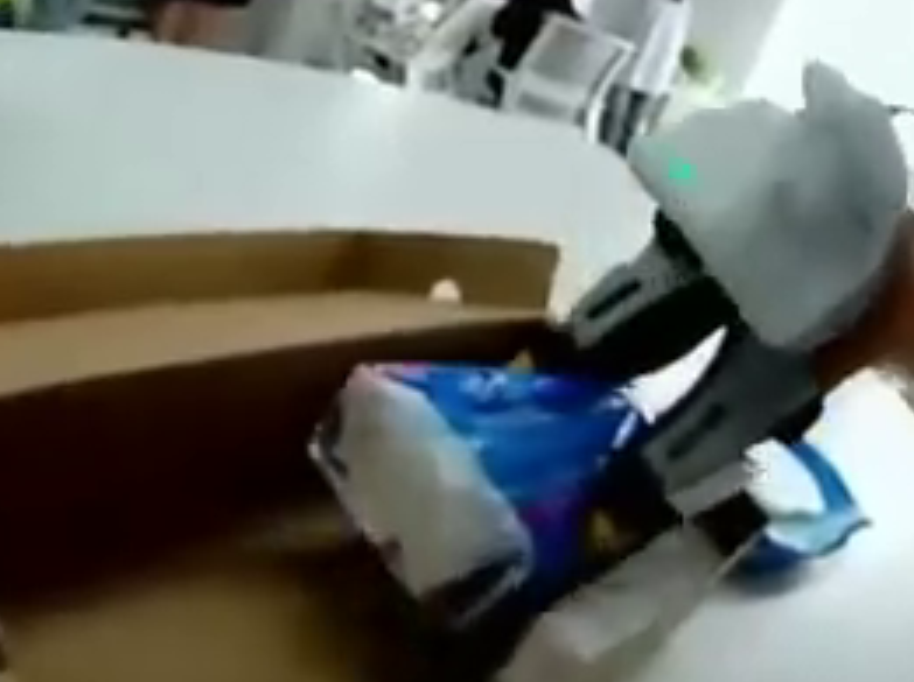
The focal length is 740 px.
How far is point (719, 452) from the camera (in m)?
0.235
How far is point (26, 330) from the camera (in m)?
0.311
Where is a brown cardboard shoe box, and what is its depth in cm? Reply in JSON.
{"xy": [162, 585], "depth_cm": 27.2}
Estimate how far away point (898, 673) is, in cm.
36.9
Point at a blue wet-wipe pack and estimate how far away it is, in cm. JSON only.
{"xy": [467, 463], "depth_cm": 23.5}
